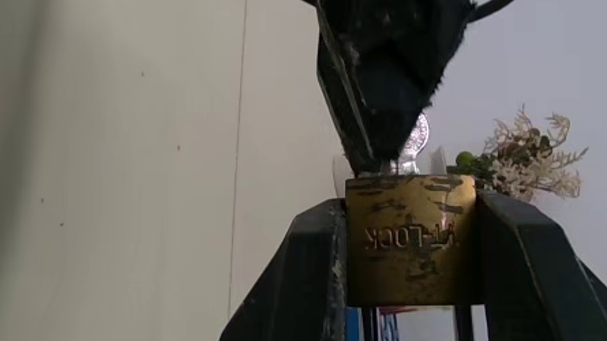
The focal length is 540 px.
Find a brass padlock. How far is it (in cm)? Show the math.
Location: (413, 235)
Endpoints: (412, 177), (414, 305)
Size in the image = √((414 - 412)² + (305 - 177)²) = 128 px
Actual size ≈ 2.2 cm
Depth = focal length · actual size / size in the image = 540 · 2.2 / 128 = 9.3 cm
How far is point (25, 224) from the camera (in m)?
0.191
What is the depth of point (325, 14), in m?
0.094
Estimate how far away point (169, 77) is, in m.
0.313
